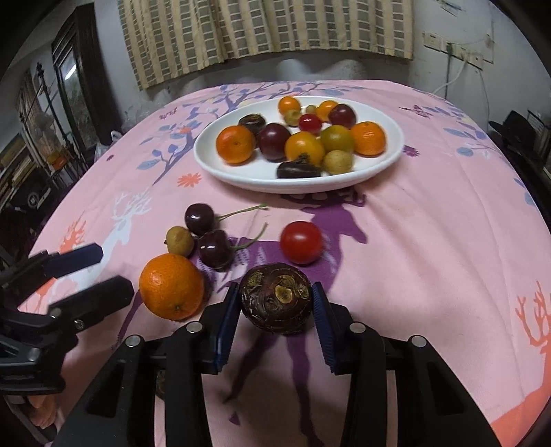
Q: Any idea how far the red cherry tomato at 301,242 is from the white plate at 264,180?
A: 2.2 inches
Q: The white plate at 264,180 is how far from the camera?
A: 6.3 inches
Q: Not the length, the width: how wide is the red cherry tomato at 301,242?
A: 1.1 inches
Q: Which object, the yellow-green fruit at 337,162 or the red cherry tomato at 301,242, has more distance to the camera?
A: the yellow-green fruit
